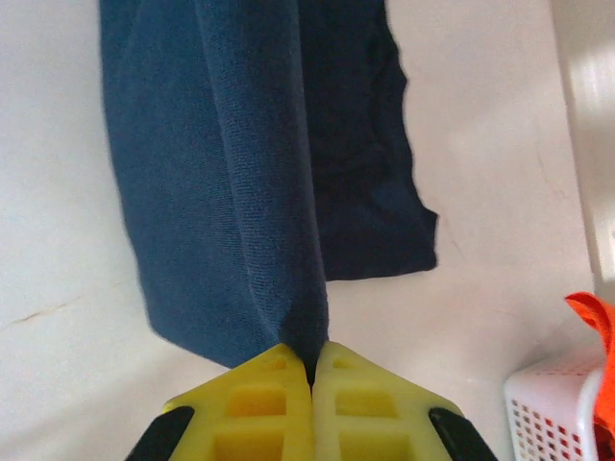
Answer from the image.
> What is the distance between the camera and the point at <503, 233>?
41.2 centimeters
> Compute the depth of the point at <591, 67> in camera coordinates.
46.8 centimeters
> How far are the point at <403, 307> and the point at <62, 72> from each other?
32.5 centimeters
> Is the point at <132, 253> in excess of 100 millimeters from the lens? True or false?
true
